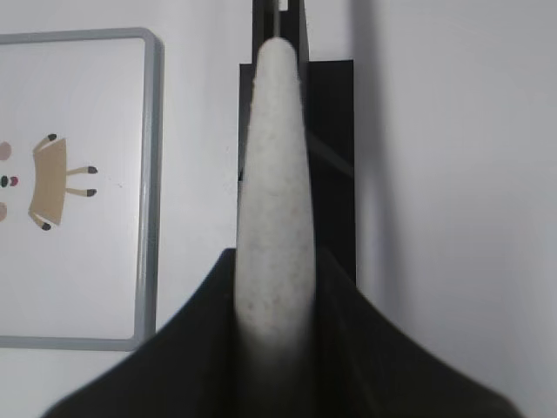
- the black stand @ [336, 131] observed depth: 28.3 centimeters.
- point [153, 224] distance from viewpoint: 29.2 centimeters.
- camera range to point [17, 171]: 30.1 centimeters.
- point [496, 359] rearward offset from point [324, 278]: 16.6 centimeters.
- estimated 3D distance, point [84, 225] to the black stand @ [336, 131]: 18.2 centimeters.
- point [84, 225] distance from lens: 29.3 centimeters.
